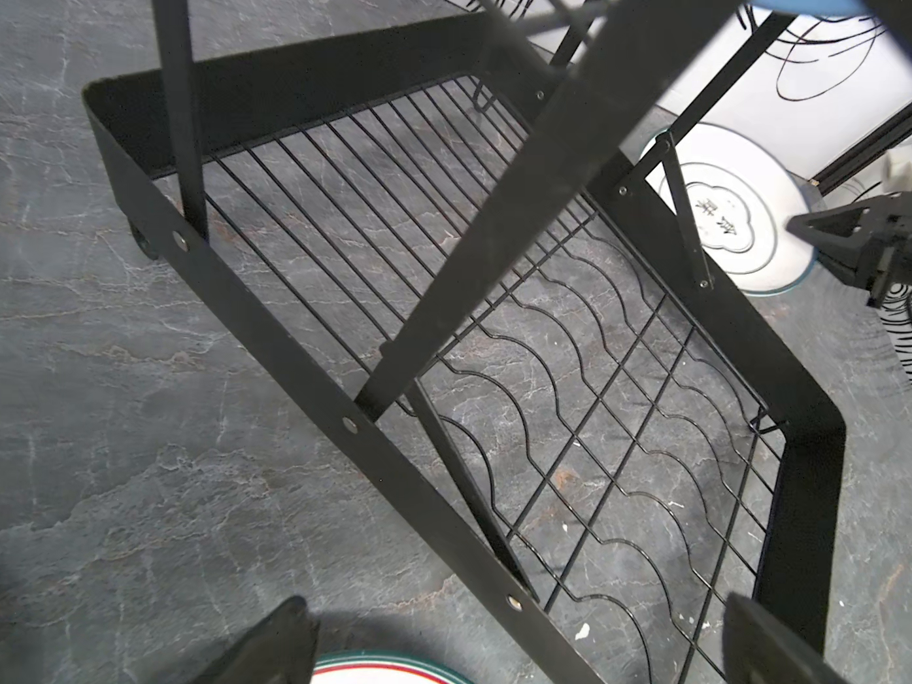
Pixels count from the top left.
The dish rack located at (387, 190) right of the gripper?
no

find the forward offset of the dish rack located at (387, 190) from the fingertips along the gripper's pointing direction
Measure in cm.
It's 25.3 centimeters.

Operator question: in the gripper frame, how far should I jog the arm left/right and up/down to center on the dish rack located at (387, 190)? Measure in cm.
The gripper should go 9.0 centimeters to the left and 5.1 centimeters up.

